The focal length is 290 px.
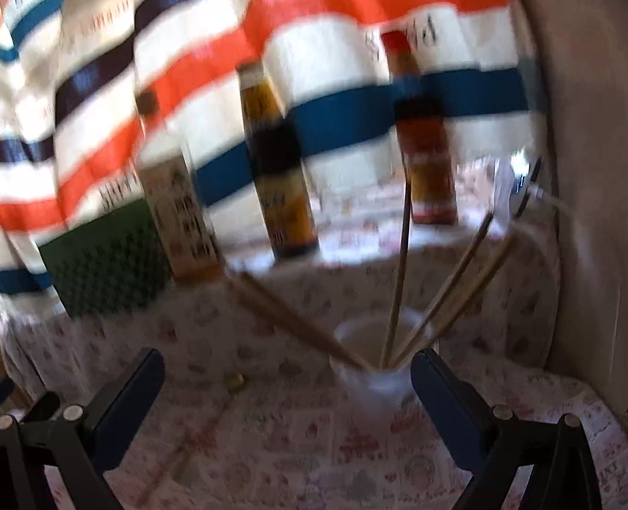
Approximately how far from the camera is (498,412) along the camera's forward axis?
6.4cm

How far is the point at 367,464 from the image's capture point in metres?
0.215

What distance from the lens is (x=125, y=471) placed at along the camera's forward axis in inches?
8.37

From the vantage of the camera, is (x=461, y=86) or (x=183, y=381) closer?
(x=461, y=86)

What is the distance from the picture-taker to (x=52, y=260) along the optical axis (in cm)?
28.1

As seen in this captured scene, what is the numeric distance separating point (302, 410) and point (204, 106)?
1.238ft

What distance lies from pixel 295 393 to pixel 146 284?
22.7cm

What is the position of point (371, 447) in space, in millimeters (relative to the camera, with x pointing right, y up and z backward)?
(60, -184, -233)

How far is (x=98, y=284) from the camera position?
294mm

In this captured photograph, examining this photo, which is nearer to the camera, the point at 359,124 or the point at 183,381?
the point at 359,124

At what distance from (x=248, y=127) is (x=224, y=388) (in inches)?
13.13

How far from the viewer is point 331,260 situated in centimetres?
31.7

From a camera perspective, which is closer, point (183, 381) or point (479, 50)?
point (479, 50)

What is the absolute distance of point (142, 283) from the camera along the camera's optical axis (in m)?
0.304

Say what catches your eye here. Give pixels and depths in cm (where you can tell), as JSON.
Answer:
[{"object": "wall panel", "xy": [599, 181]}, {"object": "spoon", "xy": [236, 381], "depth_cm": 35.9}]

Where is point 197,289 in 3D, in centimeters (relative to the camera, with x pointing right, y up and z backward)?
(-13.8, -4.1, -32.5)

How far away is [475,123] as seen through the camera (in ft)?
0.893

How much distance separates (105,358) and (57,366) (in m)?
0.198
